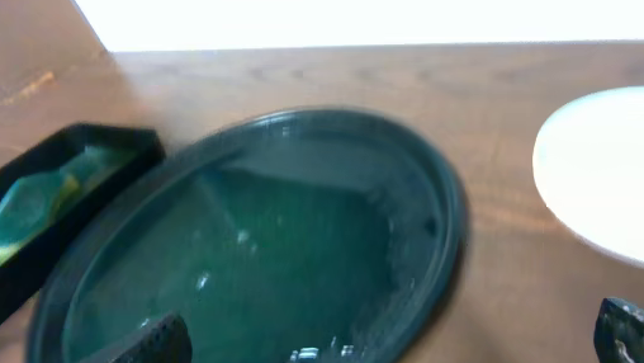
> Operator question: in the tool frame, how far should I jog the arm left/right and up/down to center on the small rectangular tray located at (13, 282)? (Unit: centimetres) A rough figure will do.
Left: 32 cm, then down: 15 cm.
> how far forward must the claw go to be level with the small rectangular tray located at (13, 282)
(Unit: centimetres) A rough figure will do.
21 cm.
